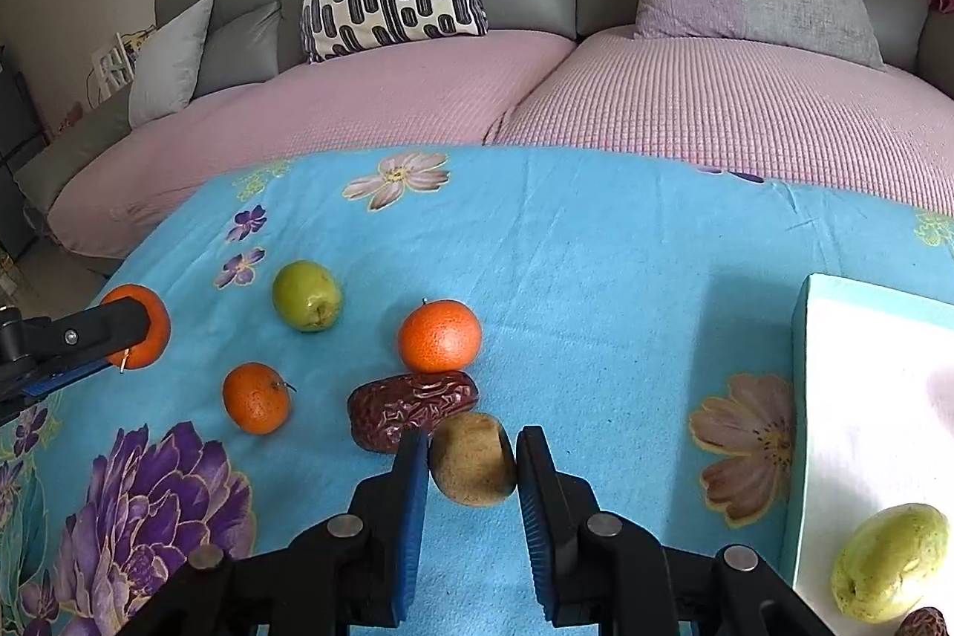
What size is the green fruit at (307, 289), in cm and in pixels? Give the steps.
True size ≈ 4.1 cm
Endpoints: (307, 260), (307, 333)
Apparent size = 333 - 260 = 73 px
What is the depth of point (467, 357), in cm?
19.7
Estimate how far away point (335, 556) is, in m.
0.07
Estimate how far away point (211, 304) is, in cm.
28.4
